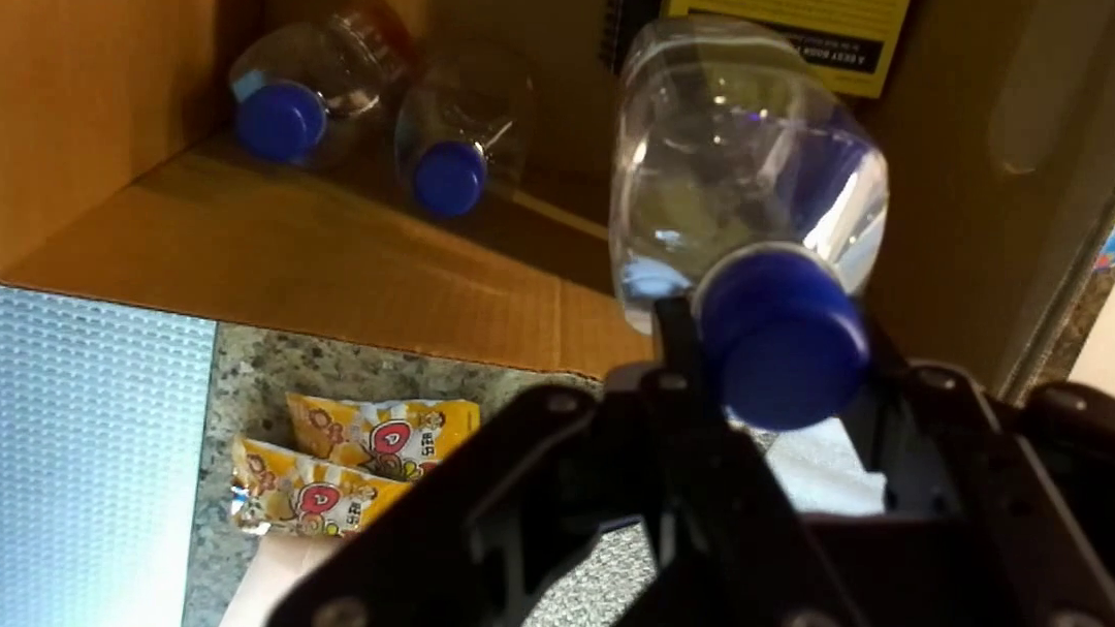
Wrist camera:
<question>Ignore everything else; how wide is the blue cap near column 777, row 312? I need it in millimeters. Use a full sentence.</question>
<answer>The breadth of the blue cap near column 777, row 312 is about 29 millimetres.</answer>
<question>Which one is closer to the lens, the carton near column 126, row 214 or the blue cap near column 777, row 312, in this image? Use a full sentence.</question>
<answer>Measured from the camera, the closer of the carton near column 126, row 214 and the blue cap near column 777, row 312 is the blue cap.</answer>
